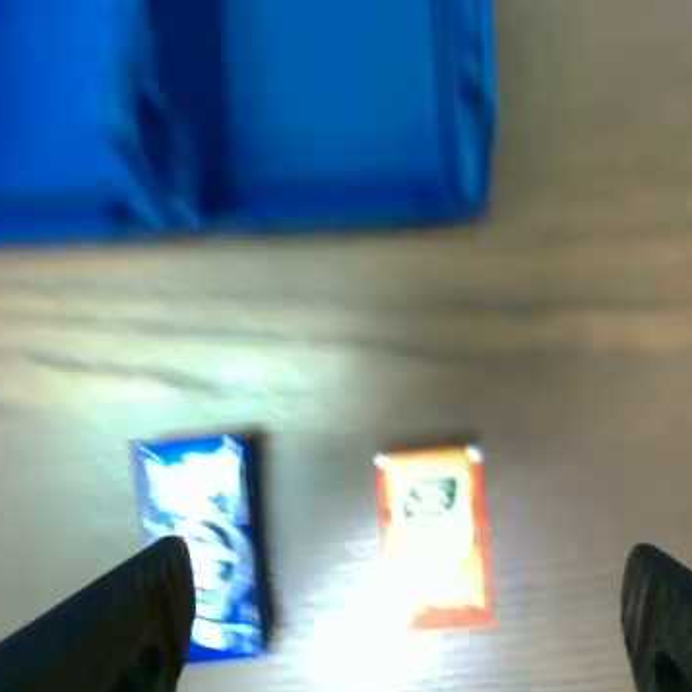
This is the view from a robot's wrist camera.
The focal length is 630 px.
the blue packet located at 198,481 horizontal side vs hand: Left
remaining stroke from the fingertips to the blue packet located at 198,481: 8.6 cm
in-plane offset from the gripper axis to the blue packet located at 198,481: Left: 6.8 cm, down: 5.2 cm
